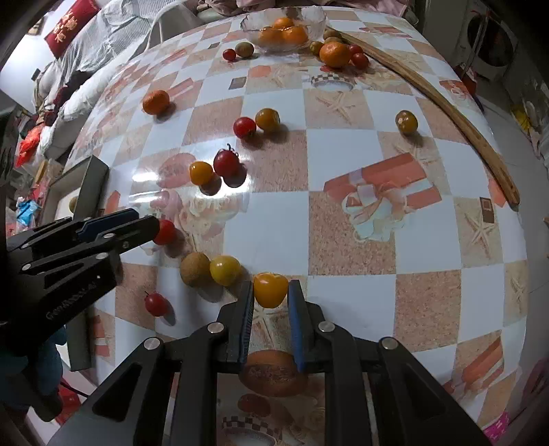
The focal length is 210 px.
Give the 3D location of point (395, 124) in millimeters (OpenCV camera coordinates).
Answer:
(122, -106, 157)

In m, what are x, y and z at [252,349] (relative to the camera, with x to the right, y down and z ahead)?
(-0.013, 0.086, 0.140)

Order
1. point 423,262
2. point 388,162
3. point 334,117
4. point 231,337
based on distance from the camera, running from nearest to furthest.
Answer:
point 231,337, point 423,262, point 388,162, point 334,117

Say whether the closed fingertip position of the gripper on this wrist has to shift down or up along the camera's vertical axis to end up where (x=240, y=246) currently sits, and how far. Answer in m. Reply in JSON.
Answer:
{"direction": "up", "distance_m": 0.027}

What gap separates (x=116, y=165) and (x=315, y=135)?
26.0 centimetres

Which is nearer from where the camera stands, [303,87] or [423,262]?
[423,262]

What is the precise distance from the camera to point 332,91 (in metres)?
0.18

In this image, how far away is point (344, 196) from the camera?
15.2cm

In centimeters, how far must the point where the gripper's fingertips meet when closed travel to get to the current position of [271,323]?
3.1

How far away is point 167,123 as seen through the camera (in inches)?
8.63

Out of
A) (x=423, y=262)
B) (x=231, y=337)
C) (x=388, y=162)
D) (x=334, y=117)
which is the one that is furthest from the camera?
(x=334, y=117)

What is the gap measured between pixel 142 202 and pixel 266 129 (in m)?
0.15

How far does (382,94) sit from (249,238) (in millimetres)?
207

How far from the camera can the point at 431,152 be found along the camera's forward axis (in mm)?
143

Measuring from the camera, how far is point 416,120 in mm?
135

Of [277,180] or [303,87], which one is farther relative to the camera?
[303,87]

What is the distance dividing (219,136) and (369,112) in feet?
0.50

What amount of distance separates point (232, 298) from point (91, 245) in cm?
10.7

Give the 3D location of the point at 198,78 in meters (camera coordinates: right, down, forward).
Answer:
(-0.103, -0.228, 0.233)

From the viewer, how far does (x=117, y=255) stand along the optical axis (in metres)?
0.10

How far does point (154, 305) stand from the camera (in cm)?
14.9

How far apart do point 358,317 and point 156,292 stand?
0.17 m

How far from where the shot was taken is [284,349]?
0.446 feet

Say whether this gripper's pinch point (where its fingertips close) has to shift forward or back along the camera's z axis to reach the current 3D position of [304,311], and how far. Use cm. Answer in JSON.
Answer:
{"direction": "back", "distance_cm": 4.4}

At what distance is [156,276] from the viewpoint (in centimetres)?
17.1

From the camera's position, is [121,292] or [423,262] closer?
[423,262]

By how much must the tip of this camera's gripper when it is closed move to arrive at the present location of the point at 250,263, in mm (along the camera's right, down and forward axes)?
(-15, -15, 27)
